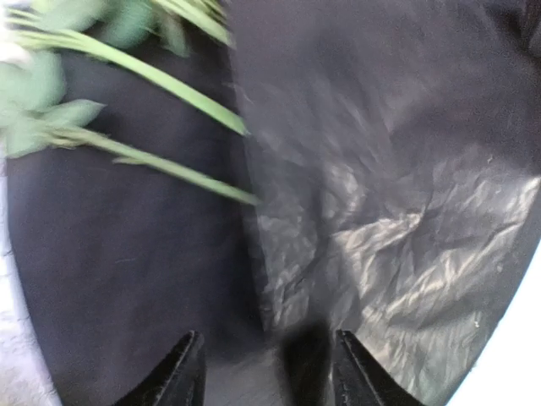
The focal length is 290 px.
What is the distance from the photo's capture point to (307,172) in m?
0.145

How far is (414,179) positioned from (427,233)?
0.030 m

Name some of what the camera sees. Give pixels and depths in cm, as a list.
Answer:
- paper (380,211): 14.0 cm

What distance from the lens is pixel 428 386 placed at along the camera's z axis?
4.86 inches

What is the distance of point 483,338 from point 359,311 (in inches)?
3.26

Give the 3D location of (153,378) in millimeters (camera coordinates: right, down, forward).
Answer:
(-30, 47, 61)

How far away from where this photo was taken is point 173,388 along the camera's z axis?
0.064 meters

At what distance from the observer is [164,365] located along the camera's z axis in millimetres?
68

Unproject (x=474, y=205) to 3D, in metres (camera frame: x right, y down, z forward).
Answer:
(0.114, 0.004, 0.131)

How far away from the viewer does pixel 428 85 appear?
13.9 cm

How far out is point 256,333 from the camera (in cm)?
14.1

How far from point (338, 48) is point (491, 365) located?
0.702ft

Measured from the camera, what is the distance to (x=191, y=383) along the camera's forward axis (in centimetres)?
7.9

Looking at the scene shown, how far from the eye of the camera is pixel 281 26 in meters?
0.149

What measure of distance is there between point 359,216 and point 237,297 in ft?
0.246
